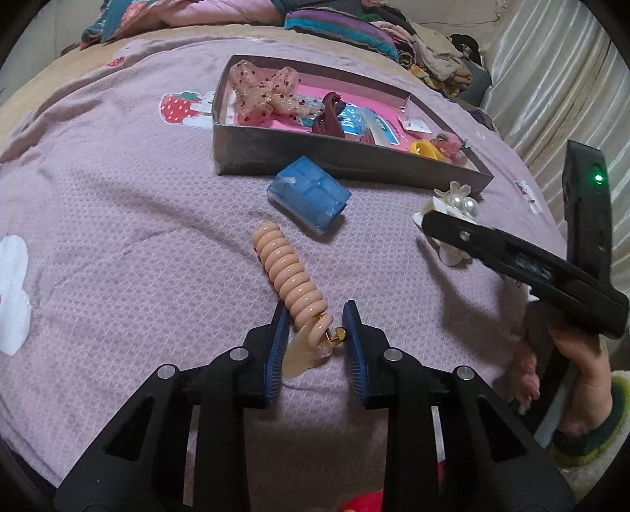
Tell me the width of the small blue box in the real world. Answer: 4 centimeters
Guess how far the small blue box is from the lens. Answer: 14 centimeters
